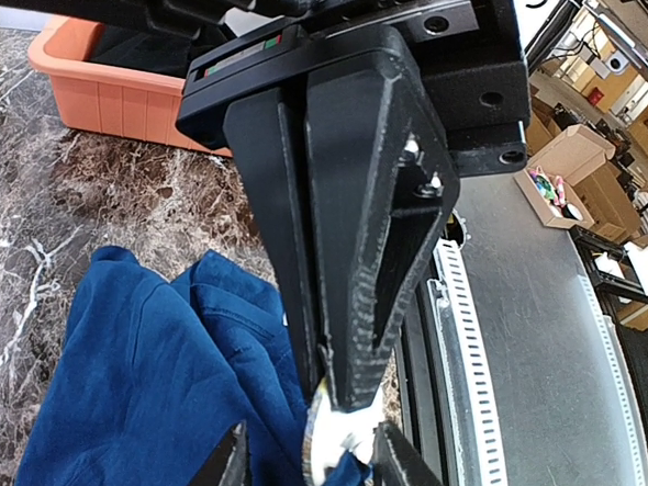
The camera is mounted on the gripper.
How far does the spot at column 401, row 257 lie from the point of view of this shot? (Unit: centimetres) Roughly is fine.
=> 11
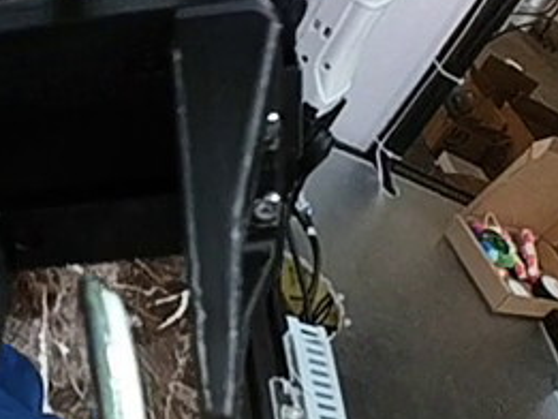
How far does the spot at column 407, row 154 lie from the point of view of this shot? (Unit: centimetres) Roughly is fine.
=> 94
